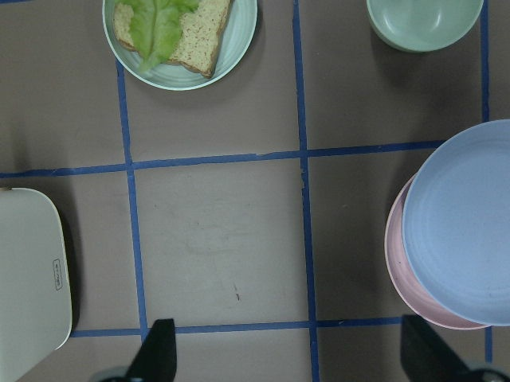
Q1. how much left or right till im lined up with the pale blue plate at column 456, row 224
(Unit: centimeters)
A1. 24.8 cm to the right, more or less.

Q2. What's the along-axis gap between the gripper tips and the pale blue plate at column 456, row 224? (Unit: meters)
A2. 0.328 m from the fingertips.

